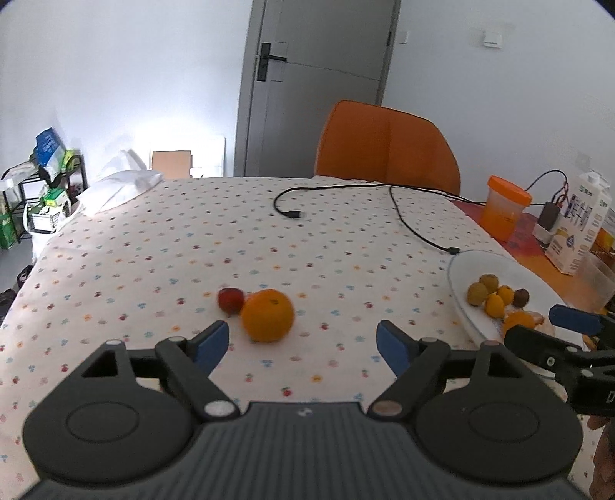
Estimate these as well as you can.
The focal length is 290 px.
the dotted tablecloth at (154, 262) distance from lens:
0.28 m
depth order the spot at (371, 23) vs the spot at (162, 47) - farther:
the spot at (371, 23)
viewer distance to the spot at (374, 24):
1.30 m
depth at the spot at (429, 248):
0.39 m
the spot at (243, 96) depth value:
1.43 m
the spot at (494, 68) z distance from camera:
0.78 m
distance from camera to the spot at (246, 117):
1.51 m
